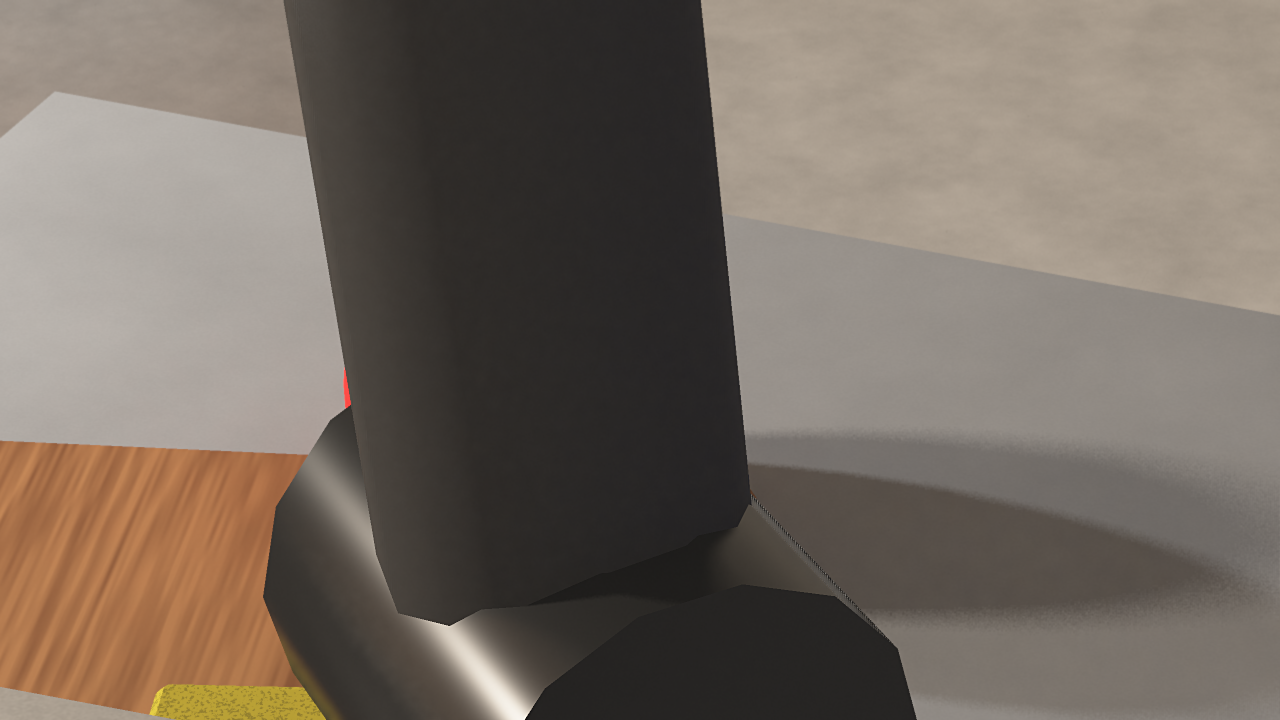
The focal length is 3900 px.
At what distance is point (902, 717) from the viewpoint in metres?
0.637

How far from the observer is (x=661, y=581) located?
0.609 meters

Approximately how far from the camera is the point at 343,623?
25.49 inches

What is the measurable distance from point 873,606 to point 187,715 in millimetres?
168

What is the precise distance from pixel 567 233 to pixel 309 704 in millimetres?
274

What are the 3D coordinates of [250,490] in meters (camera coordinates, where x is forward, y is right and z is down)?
(0.948, -0.095, 0.032)

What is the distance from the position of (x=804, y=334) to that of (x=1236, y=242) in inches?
53.21

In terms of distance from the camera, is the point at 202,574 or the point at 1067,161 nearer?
the point at 202,574

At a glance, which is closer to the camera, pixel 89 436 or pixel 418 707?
pixel 418 707

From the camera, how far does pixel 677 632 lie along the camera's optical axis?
23.86 inches

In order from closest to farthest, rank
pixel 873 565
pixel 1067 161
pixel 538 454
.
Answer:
1. pixel 538 454
2. pixel 873 565
3. pixel 1067 161

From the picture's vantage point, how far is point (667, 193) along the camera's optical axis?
586 mm

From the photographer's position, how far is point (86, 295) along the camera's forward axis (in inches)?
40.61

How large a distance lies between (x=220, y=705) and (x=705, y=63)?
27.9 centimetres

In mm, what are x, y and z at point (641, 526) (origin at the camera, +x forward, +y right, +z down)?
(610, 0, 26)

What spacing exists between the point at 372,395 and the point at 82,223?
18.59 inches

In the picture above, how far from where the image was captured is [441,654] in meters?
0.622

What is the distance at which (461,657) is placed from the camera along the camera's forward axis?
0.617 m

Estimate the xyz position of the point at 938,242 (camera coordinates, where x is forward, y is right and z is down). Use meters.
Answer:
(2.328, 0.178, -0.070)

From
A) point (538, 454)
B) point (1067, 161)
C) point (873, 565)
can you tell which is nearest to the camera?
point (538, 454)

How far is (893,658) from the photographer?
62.9 cm

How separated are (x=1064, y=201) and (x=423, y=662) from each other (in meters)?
1.772
